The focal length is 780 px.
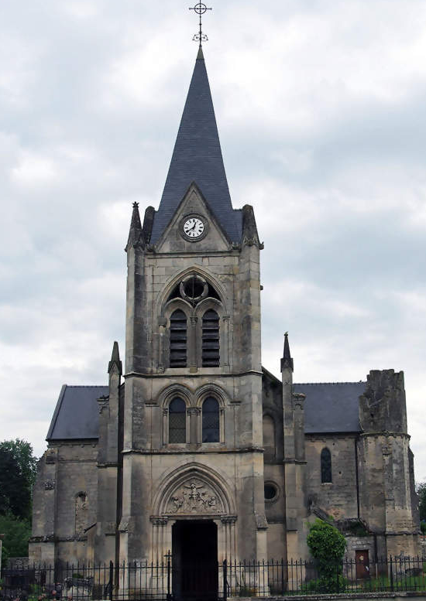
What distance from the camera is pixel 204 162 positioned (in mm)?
39405

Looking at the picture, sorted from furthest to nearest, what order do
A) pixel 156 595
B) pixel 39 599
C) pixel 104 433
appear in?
1. pixel 104 433
2. pixel 156 595
3. pixel 39 599

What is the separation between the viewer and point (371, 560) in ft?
139

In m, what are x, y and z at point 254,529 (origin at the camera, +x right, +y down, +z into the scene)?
(1.71, 9.45, 31.91)

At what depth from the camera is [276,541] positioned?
34.5 meters

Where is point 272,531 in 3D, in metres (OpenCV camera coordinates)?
(2.65, 10.37, 34.68)

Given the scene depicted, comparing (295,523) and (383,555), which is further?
(383,555)

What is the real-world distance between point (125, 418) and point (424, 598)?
1463 centimetres

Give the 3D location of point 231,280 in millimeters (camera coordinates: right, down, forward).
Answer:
(878, -931, 36138)

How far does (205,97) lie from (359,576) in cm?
2743

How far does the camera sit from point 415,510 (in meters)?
46.9

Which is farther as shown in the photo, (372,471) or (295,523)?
(372,471)

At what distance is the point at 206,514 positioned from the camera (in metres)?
33.0

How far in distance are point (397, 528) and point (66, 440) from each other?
19918mm

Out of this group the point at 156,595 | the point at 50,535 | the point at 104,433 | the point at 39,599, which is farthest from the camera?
the point at 50,535

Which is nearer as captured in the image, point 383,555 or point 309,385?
point 383,555

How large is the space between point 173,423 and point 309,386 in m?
18.3

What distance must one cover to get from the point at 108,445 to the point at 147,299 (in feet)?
22.6

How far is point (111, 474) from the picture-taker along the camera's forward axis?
3474cm

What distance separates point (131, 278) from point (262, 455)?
995 cm

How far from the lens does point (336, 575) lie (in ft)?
101

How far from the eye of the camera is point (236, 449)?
33358mm

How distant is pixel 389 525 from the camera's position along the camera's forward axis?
42.9m
